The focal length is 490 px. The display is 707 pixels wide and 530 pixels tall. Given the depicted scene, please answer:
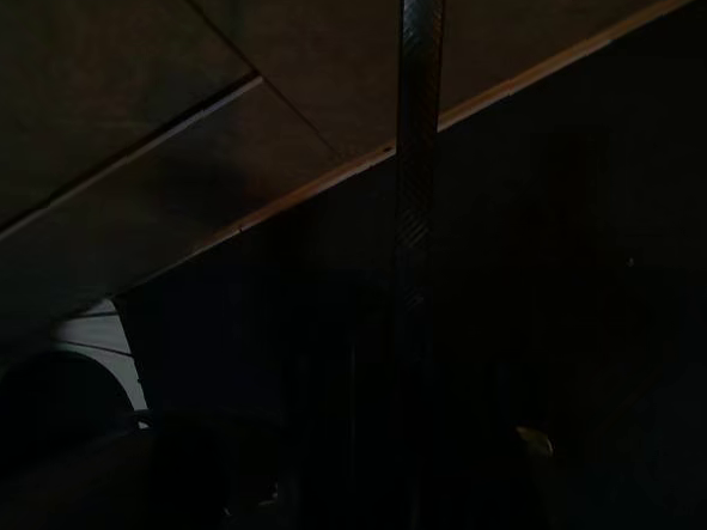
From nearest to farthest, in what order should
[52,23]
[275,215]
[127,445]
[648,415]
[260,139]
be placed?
[52,23]
[127,445]
[260,139]
[648,415]
[275,215]

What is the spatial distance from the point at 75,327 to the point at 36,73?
634mm

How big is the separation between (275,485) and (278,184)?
13.27 inches

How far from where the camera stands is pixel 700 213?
1.915ft

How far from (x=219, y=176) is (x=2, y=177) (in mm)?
193

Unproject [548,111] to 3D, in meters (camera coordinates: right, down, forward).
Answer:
(0.254, -0.200, 0.628)

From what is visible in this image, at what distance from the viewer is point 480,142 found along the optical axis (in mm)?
657

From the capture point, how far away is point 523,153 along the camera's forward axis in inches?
25.19

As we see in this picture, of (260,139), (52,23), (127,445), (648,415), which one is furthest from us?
(648,415)

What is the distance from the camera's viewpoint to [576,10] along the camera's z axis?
492mm

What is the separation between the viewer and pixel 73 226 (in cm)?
48.9

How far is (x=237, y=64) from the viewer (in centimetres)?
36.3

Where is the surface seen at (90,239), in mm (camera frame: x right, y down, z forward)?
(-289, -28, 530)

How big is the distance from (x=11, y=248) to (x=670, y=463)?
75.4 centimetres

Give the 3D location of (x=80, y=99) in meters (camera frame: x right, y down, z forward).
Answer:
(-0.189, -0.114, 0.333)

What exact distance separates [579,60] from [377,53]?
0.350 metres

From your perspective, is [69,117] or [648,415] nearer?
[69,117]

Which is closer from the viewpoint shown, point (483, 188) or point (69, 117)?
point (69, 117)

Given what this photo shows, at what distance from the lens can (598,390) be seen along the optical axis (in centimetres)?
59.4

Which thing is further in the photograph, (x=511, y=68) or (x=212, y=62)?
(x=511, y=68)

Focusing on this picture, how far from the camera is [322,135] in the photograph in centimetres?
52.5

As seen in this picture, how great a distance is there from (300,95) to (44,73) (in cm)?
19.9

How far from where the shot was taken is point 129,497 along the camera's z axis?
0.320 m
